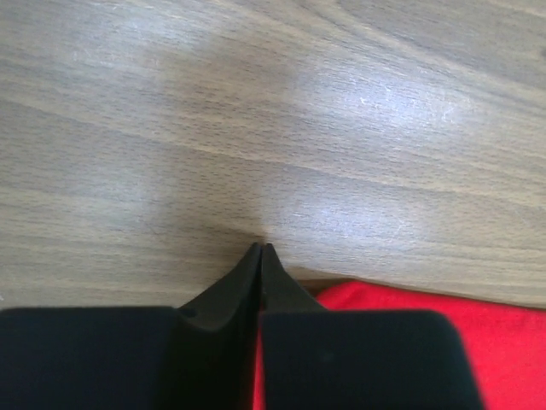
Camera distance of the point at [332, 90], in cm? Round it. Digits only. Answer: 13
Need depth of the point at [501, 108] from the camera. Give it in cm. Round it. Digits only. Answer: 15
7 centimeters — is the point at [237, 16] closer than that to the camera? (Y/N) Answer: N
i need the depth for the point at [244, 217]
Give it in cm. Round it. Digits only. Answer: 15
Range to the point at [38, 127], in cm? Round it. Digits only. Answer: 12
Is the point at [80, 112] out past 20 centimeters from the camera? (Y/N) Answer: N
